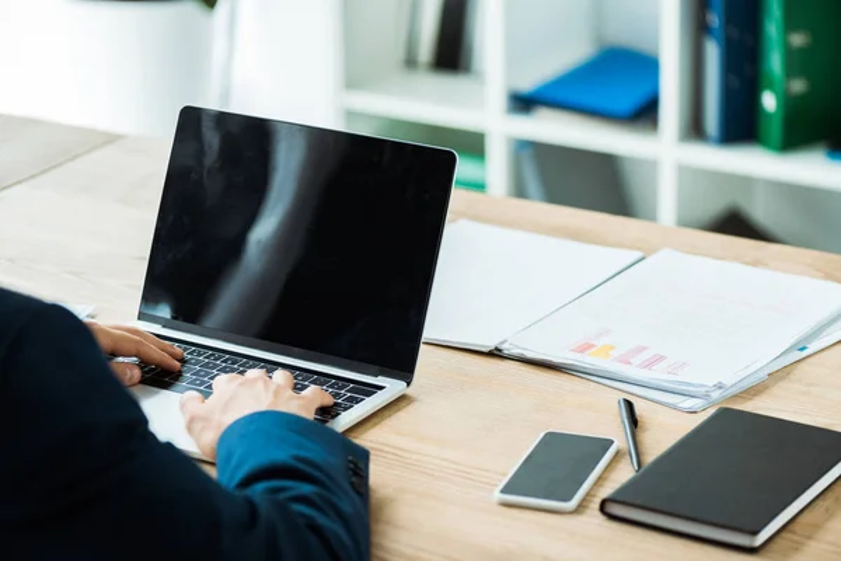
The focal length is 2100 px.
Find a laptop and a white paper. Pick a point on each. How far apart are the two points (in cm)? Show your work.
Laptop: at (292, 261), depth: about 197.9 cm
White paper: at (509, 282), depth: about 213.3 cm
Offset across the image: about 21.2 cm
Depth offset = 213.3 - 197.9 = 15.4 cm
Total distance = sqrt(offset across the image^2 + depth offset^2) = sqrt(21.2^2 + 15.4^2) = 26.2 cm
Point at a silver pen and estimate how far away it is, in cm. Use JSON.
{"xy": [631, 431], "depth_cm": 182.3}
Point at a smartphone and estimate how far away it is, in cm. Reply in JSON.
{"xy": [557, 471], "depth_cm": 176.9}
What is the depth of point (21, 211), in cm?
237.8
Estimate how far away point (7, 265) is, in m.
2.226
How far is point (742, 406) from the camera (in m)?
1.877
